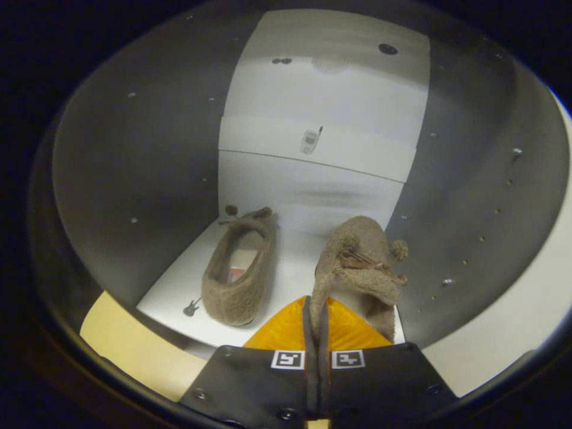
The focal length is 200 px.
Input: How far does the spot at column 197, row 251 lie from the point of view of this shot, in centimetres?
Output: Around 29.4 centimetres.
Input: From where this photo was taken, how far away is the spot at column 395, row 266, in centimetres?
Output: Around 25.9 centimetres.
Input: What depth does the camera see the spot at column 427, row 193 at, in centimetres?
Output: Around 21.1 centimetres.
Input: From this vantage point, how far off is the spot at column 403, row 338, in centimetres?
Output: Around 16.2 centimetres.
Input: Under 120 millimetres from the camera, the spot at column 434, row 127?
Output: No.
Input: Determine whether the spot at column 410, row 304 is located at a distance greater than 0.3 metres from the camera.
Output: No.
